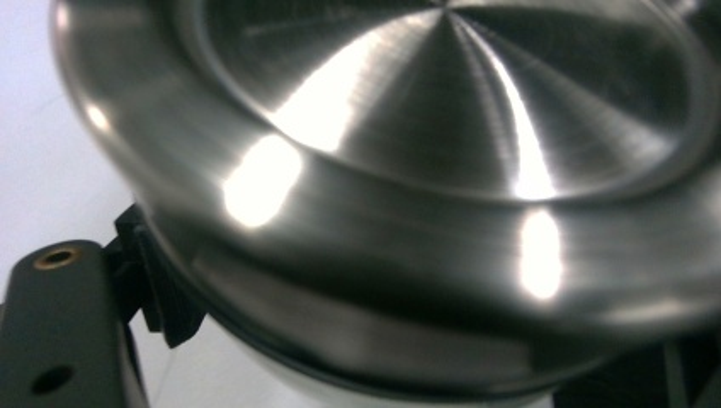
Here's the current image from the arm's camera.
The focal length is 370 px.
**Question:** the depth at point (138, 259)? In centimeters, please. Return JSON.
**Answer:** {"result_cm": 7.4}

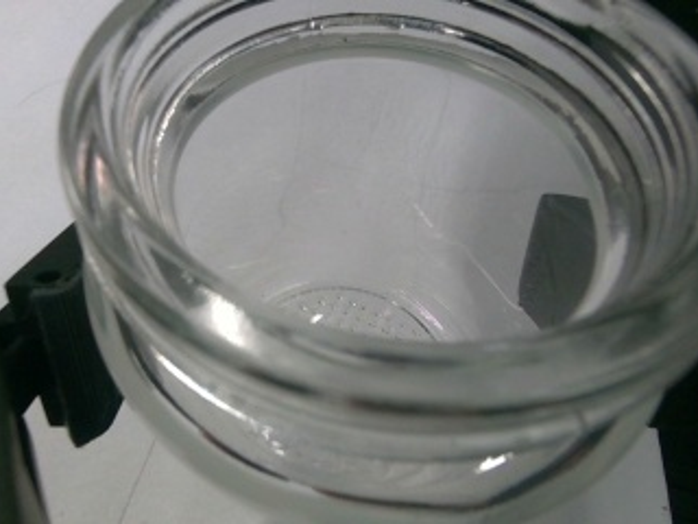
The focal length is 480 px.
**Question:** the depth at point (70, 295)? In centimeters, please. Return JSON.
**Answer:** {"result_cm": 7.4}

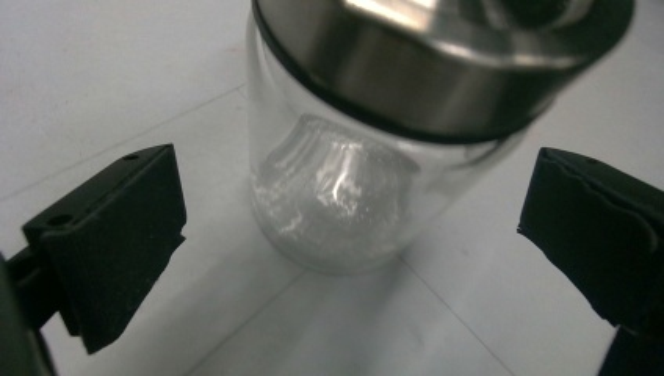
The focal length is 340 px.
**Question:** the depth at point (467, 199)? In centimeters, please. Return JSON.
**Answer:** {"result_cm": 16.4}

